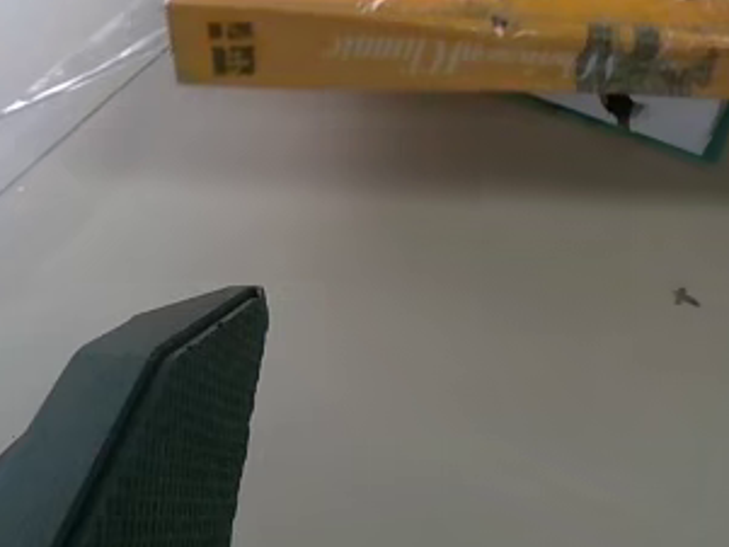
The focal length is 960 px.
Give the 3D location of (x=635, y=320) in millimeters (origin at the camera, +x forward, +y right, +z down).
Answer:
(268, 78, 14)

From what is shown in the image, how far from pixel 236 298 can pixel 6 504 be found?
37 millimetres

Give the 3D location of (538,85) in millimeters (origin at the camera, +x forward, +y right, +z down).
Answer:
(273, 50, -55)

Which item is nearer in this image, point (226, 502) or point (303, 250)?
point (226, 502)

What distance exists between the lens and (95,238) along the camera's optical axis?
0.29m

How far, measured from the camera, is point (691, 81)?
26.9 cm

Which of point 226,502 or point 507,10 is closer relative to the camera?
point 226,502

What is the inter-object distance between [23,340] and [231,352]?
189 mm

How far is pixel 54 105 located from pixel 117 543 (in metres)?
0.29

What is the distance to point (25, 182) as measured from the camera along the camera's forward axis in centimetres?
30.6

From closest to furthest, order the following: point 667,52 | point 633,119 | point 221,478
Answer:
1. point 221,478
2. point 667,52
3. point 633,119

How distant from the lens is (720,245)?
0.949 feet

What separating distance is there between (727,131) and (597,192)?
63 millimetres

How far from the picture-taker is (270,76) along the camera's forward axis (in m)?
0.28

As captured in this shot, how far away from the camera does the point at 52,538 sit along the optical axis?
0.207 feet

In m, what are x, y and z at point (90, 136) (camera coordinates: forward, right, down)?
(0.321, -0.088, -0.045)

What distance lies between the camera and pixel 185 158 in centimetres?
31.6

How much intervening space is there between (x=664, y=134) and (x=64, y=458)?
0.966 feet

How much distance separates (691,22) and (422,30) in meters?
0.08

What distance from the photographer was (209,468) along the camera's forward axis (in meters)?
0.09

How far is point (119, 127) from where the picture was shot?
12.80 inches

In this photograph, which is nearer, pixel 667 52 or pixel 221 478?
pixel 221 478

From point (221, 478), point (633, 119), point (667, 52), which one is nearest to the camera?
point (221, 478)
